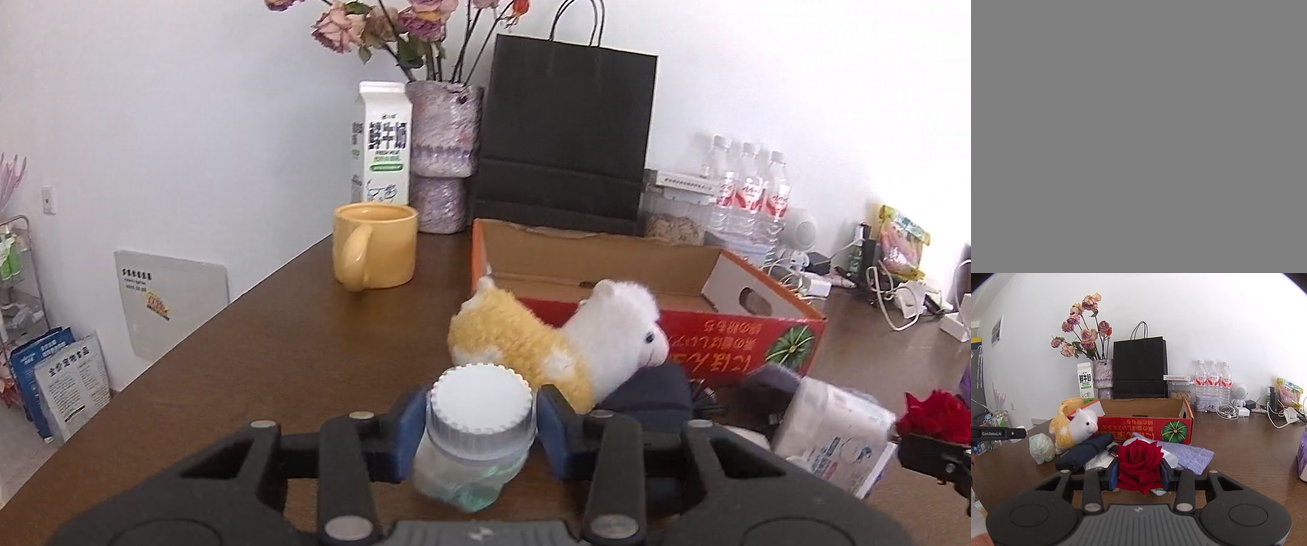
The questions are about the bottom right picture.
Between the lilac cloth seen at (1189, 456) and the table seen at (1244, 451), the lens is nearest to the lilac cloth.
The range offset of pixel (1090, 413) beyond the folded navy umbrella seen at (1084, 454) is 58 millimeters.
In this image, the depth of the open red cardboard box seen at (1147, 428) is roughly 353 millimeters.
In this image, the depth of the plush alpaca seen at (1076, 430) is roughly 319 millimeters.
The estimated depth of pixel (1096, 466) from the camera is 279 millimeters.
Measured from the camera, pixel (1030, 465) is 286 millimeters away.
Between pixel (1216, 480) and pixel (1176, 296), the more distant from the lens is pixel (1176, 296).
Out of pixel (1205, 529) and pixel (1146, 330), closest to the camera is pixel (1205, 529).
